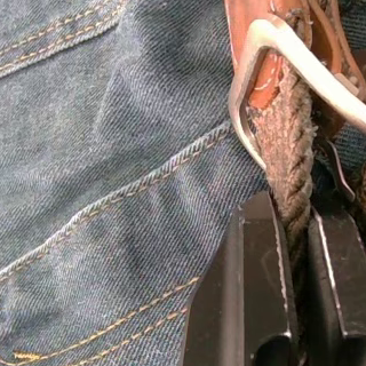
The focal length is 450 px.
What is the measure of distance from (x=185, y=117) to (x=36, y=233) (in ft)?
0.227

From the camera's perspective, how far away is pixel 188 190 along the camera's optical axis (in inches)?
4.95

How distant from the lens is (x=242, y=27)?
0.090 metres

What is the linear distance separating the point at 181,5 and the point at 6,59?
8.4 cm

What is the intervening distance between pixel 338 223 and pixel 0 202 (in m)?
0.138

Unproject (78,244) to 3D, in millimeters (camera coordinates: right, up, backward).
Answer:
(-32, -19, -147)

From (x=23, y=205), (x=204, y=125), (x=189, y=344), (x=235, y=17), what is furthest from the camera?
(x=23, y=205)

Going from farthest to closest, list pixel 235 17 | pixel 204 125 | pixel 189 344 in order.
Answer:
pixel 204 125 > pixel 235 17 > pixel 189 344

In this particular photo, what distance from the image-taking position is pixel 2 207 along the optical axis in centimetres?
17.4

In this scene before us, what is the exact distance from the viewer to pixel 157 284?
127mm

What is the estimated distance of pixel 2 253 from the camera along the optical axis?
0.170 metres

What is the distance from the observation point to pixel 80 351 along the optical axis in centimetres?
13.9

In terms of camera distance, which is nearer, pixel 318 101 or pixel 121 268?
pixel 318 101

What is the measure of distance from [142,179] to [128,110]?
0.022 meters

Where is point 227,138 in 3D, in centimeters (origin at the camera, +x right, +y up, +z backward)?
(1.2, 1.2, -11.8)

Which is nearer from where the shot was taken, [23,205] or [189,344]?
[189,344]

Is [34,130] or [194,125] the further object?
[34,130]

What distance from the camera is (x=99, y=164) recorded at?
0.148 meters

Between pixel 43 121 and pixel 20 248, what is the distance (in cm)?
4.5

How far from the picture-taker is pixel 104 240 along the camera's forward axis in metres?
0.140

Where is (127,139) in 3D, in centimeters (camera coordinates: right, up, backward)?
(-1.6, 1.3, -14.1)

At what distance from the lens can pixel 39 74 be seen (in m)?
0.172
